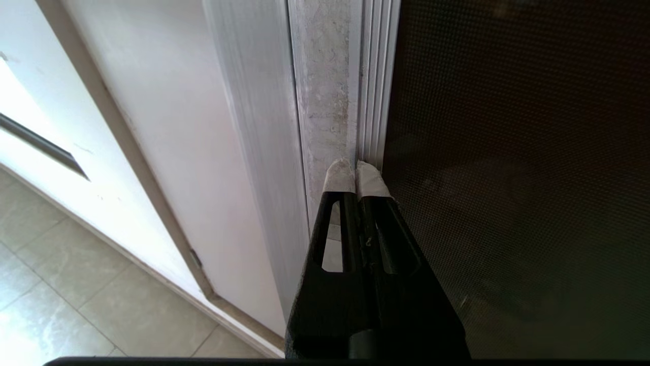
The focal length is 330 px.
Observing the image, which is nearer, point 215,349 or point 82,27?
point 82,27

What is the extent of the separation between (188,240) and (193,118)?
59.2 centimetres

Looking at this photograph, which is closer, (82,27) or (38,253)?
(82,27)

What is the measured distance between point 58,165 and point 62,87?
793mm

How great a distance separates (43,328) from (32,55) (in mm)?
1265

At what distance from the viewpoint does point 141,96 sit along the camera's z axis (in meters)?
0.617

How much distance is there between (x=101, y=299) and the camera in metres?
1.478

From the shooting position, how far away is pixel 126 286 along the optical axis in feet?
4.981

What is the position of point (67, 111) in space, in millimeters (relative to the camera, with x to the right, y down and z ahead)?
(-625, -173, 795)

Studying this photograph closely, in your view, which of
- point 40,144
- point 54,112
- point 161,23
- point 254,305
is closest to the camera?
point 161,23

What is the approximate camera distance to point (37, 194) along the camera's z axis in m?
1.986

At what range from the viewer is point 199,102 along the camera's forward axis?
524 millimetres

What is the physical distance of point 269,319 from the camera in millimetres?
1087

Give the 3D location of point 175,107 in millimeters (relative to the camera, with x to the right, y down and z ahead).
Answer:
(-260, -131, 572)

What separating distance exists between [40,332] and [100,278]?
28.2 centimetres

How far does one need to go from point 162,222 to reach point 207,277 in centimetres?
33.1

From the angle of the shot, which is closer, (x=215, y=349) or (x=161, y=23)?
(x=161, y=23)

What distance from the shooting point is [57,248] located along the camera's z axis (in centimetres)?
169.4

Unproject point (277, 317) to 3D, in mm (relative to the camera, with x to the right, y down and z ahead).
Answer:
(-155, 425, 1039)

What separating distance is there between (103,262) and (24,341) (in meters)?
0.398

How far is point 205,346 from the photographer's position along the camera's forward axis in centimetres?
131.2

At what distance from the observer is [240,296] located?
1.101 m

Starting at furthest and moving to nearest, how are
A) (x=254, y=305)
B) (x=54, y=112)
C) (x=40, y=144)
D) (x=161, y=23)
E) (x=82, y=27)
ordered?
(x=40, y=144)
(x=254, y=305)
(x=54, y=112)
(x=82, y=27)
(x=161, y=23)
